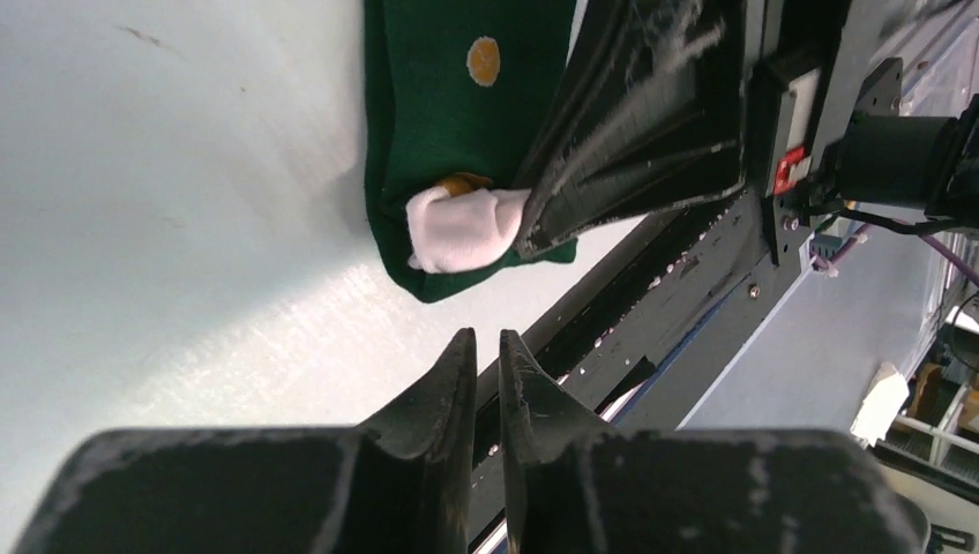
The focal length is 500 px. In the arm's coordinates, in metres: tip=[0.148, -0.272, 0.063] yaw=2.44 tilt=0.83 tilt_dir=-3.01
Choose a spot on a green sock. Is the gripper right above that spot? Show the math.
Green sock: pixel (450, 126)
Going straight down, the gripper lands at: (410, 294)
Offset right in the picture: about 0.018 m
Offset up in the picture: about 0.061 m
Picture right, in the arm's axes = (cos(yaw), sin(yaw)) = (cos(2.44), sin(2.44)) = (-0.764, 0.645)
Picture up, in the arm's axes = (-sin(yaw), cos(yaw)) = (-0.645, -0.764)
Move = offset right * picture right + offset up * picture up = 0.018 * (-0.764, 0.645) + 0.061 * (-0.645, -0.764) = (-0.053, -0.035) m
New position = tip + move = (0.148, -0.272) + (-0.053, -0.035) = (0.095, -0.307) m
Distance to move = sqrt((-0.053)^2 + (-0.035)^2) = 0.064 m
Lined up (within 0.02 m)? 0.064 >= 0.02, so no
